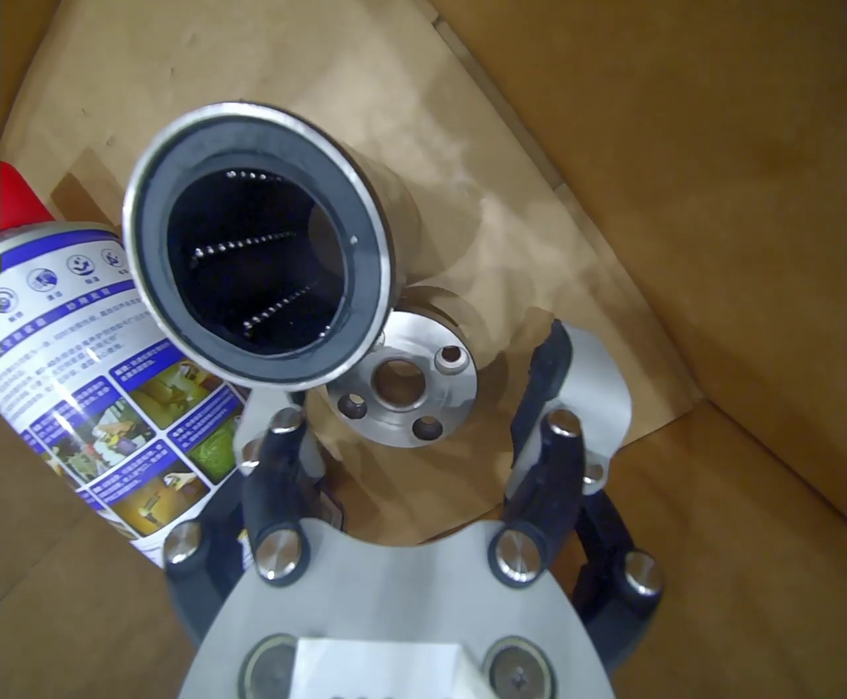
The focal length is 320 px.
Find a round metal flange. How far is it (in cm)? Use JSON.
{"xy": [410, 392], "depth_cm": 12.7}
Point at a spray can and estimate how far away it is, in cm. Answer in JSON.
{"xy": [133, 425], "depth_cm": 9.4}
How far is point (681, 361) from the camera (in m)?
0.12
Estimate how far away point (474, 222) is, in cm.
11.6
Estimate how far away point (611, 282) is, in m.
0.12
